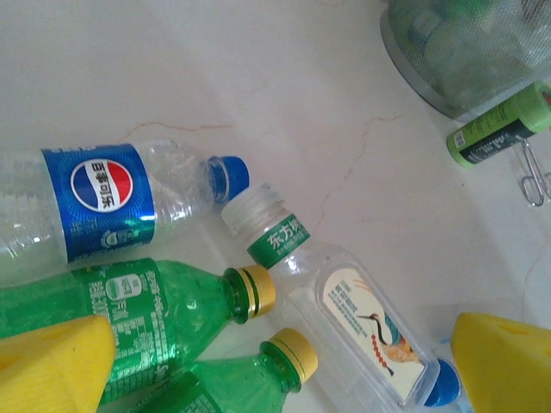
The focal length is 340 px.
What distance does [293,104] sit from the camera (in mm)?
323

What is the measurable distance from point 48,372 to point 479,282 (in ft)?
1.264

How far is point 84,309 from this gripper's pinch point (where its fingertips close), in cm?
8.8

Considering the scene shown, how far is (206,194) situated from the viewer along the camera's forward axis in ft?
0.639

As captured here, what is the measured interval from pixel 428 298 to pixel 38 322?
294 millimetres

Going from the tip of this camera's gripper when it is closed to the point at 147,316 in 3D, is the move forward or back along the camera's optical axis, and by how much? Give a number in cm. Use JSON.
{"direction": "forward", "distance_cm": 4.9}

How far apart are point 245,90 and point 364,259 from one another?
18.1 centimetres

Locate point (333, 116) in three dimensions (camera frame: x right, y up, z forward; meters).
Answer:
(0.058, 0.090, 0.342)

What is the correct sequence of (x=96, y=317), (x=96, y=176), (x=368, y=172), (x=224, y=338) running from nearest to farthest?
(x=96, y=317) < (x=96, y=176) < (x=224, y=338) < (x=368, y=172)

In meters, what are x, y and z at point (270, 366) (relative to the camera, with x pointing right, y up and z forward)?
(-0.003, -0.085, 0.178)

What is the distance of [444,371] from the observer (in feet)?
0.758

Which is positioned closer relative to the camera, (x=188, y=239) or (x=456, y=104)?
(x=188, y=239)

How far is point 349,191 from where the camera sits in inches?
12.33

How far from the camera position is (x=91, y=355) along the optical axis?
3.31 inches

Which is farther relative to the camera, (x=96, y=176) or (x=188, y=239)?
(x=188, y=239)

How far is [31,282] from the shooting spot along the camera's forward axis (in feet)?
0.465

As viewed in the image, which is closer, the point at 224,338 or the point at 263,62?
the point at 224,338

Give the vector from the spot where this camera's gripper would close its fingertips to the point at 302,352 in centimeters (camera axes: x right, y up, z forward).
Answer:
(1.3, -4.5, 9.1)

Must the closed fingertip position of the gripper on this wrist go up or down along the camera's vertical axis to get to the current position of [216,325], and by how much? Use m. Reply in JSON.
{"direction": "down", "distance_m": 0.024}

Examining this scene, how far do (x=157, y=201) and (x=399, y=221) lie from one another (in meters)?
0.238

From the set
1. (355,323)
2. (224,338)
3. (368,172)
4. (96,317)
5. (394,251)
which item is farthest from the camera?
(368,172)

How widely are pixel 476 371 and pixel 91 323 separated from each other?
0.097 metres

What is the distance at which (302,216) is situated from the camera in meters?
0.276

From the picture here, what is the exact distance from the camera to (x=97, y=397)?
0.087m

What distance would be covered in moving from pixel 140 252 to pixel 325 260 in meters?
0.113

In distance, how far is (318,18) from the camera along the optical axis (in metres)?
0.399

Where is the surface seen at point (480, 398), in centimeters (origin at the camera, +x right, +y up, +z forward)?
(5.0, -4.7, 8.2)
